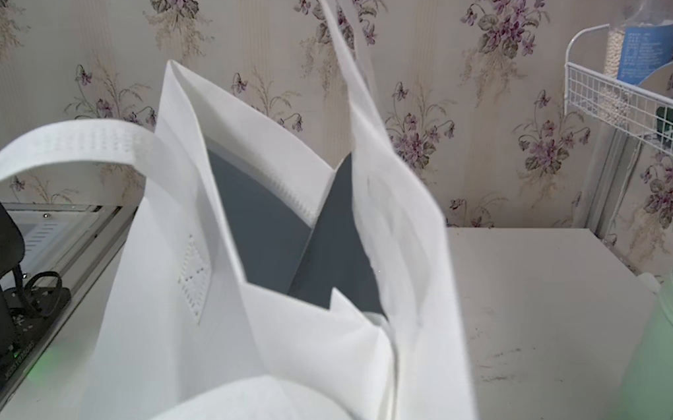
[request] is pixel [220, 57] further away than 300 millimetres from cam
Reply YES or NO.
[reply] YES
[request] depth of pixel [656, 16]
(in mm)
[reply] 418 millimetres
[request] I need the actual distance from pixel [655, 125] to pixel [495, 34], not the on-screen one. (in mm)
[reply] 294 millimetres
